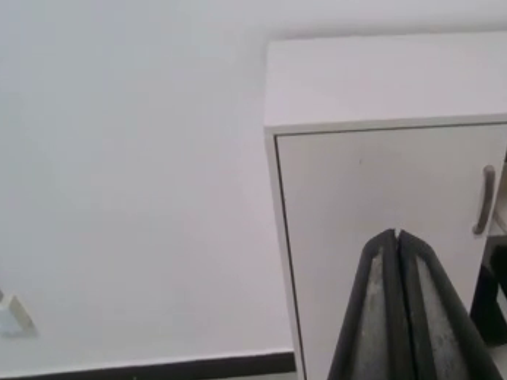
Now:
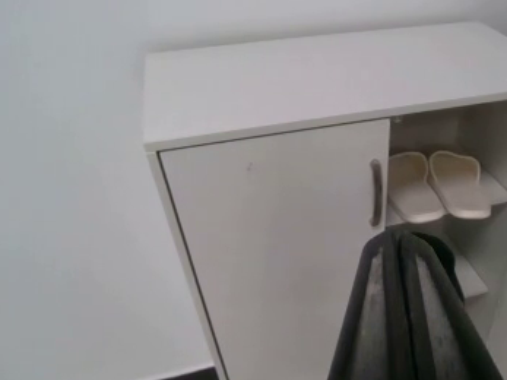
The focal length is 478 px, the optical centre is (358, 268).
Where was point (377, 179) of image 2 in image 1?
[489, 186]
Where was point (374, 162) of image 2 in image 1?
[488, 169]
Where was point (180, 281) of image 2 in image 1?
[269, 264]
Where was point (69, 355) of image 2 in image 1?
[159, 320]
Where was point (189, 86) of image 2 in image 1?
[310, 75]
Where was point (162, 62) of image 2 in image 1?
[286, 49]
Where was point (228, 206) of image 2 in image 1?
[335, 197]
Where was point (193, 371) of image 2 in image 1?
[273, 353]
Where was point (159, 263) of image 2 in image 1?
[253, 245]
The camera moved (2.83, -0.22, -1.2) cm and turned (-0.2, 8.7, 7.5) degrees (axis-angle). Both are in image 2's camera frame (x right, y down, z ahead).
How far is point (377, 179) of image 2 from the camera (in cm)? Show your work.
In image 1: (489, 186)
Lens distortion: small
Corrected for the turn = (489, 186) rotated by (0.2, -8.7, -7.5) degrees = (402, 175)
Shift in x = 402 - 377 = 25 px
Pixels from centre = 402 - 358 = 44 px
Depth = (focal length * move right - pixels from centre * move ahead) / shift = (478 * 2.83 - 44 * (-1.2)) / 25 = (1352.74 - (-52.8)) / 25 = 1405.54 / 25 = 56.2 cm
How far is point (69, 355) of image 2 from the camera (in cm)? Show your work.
In image 1: (159, 320)
Lens distortion: small
Corrected for the turn = (159, 320) rotated by (0.2, -8.7, -7.5) degrees = (77, 355)
Shift in x = 77 - 69 = 8 px, too small to triangulate
Depth ~ 94.5 cm
